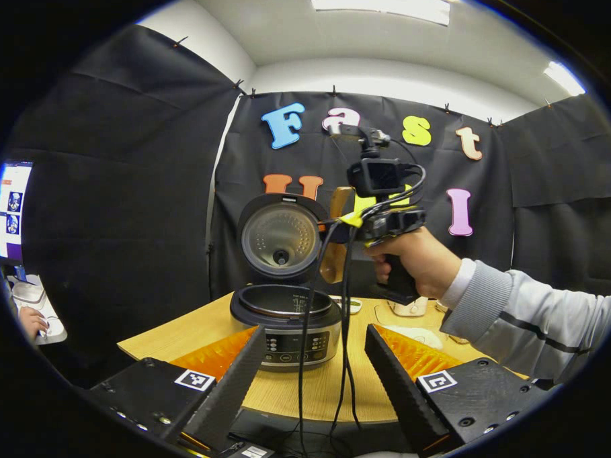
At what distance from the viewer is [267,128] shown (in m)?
1.124

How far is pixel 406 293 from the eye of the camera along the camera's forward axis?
223 mm

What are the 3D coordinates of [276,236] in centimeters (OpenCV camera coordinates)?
(-7.0, 2.1, 51.3)

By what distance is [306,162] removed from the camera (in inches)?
42.98

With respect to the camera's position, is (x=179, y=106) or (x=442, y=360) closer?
(x=442, y=360)

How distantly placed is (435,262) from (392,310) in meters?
0.639

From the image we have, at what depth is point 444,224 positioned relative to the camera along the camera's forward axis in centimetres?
95.2

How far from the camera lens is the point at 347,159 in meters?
1.069

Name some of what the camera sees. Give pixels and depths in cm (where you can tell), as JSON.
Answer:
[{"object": "table", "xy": [312, 394], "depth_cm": 26.4}, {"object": "raised lid", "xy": [279, 237], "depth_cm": 51.6}, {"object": "spoon", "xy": [333, 263]}, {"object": "rice cooker", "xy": [286, 314], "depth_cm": 33.3}]

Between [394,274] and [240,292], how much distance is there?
0.991 feet

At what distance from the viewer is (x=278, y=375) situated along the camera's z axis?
0.320m

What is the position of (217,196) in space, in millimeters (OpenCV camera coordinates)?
(-486, -204, 1102)

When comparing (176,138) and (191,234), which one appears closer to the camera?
(176,138)

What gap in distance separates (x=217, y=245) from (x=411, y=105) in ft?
4.899

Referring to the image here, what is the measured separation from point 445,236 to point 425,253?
953 mm

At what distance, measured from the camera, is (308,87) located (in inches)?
44.70

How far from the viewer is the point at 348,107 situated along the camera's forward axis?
107.7cm

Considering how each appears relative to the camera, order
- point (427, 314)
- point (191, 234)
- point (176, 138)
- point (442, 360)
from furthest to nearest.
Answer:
point (191, 234) → point (176, 138) → point (427, 314) → point (442, 360)
